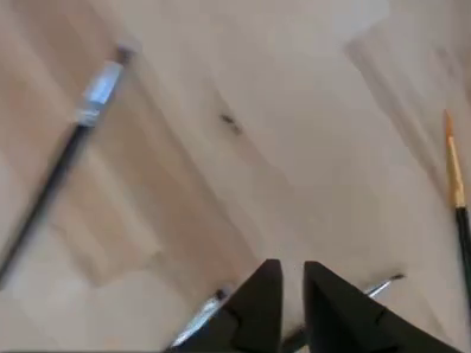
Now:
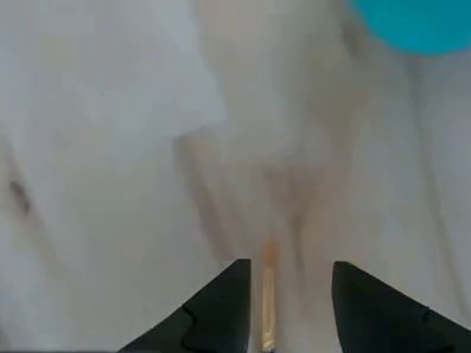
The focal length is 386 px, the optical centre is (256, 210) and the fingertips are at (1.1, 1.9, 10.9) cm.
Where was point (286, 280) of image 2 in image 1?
[467, 144]
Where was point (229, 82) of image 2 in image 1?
out of view
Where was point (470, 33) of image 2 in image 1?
out of view
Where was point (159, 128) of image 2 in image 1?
[333, 36]
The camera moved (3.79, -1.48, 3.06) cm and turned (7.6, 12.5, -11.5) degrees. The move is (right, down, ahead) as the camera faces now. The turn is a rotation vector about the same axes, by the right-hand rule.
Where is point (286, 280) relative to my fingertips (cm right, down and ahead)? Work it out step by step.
Match in image 1: (467, 144)
Lens distortion: small
With the camera's turn undone = (467, 144) rotated by (-7.6, -12.5, 11.5) degrees = (370, 230)
Disparity in x = 370 - 286 = 84 px
Pixels from centre = 370 - 256 = 114 px
Depth = (focal length × move right - pixels from centre × move ahead) / disparity = (386 × 3.79 - 114 × 3.06) / 84 = (1462.94 - 348.84) / 84 = 1114.1 / 84 = 13.3 cm
Right of the camera = (x - centre x) × depth / focal length = (286 - 256) × 13.3 / 386 = 1.0 cm
Down from the camera = (y - centre y) × depth / focal length = (280 - 210) × 13.3 / 386 = 2.4 cm
From the fingertips = (right, down, depth) - fingertips = (1.0, 2.4, 13.3) - (1.1, 1.9, 10.9) = (-0.1, 0.5, 2.4) cm
If I closed now, would that point be between the fingertips? no
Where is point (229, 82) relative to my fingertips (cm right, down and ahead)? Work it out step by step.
Match in image 1: out of view, so can't triangulate
Estimated depth ≈ 12.4 cm
Right of the camera = (x - centre x) × depth / focal length = (229 - 256) × 12.4 / 386 = -0.9 cm
Down from the camera = (y - centre y) × depth / focal length = (82 - 210) × 12.4 / 386 = -4.1 cm
From the fingertips = (right, down, depth) - fingertips = (-0.9, -4.1, 12.4) - (1.1, 1.9, 10.9) = (-2.0, -6.0, 1.5) cm
If I closed now, would that point be between the fingertips? no
